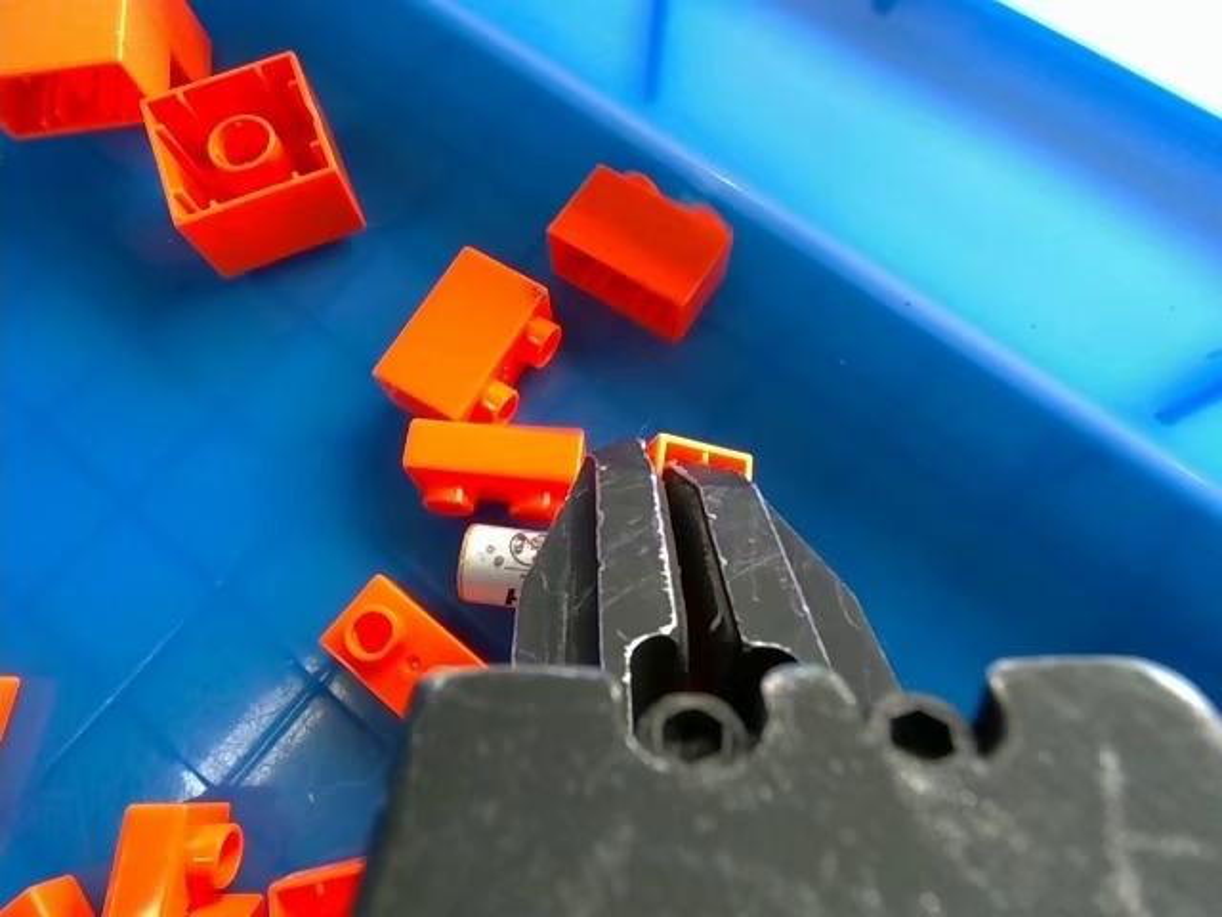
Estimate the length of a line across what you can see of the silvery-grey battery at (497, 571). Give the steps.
Physical span: about 1.3 cm
Edges: (492, 603), (505, 528)
Span in pixels = sqrt((505 - 492)^2 + (603 - 528)^2) = 76 px
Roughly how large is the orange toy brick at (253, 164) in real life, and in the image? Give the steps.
Physical span: about 3.3 cm
Edges: (166, 196), (329, 137)
Span in pixels = sqrt((329 - 166)^2 + (196 - 137)^2) = 173 px
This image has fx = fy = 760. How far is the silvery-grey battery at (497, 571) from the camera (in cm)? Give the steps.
Depth = focal length * physical span / span in pixels = 760 * 1.3 / 76 = 13.0 cm
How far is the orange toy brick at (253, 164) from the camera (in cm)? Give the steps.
Depth = focal length * physical span / span in pixels = 760 * 3.3 / 173 = 14.5 cm
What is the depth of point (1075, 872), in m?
0.041
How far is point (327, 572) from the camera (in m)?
0.139
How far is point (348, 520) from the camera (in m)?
0.142
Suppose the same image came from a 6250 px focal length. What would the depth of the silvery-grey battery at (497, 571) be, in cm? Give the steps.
Depth = focal length * physical span / span in pixels = 6250 * 1.3 / 76 = 106.9 cm
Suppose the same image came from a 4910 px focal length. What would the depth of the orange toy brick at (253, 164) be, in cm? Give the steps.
Depth = focal length * physical span / span in pixels = 4910 * 3.3 / 173 = 93.7 cm
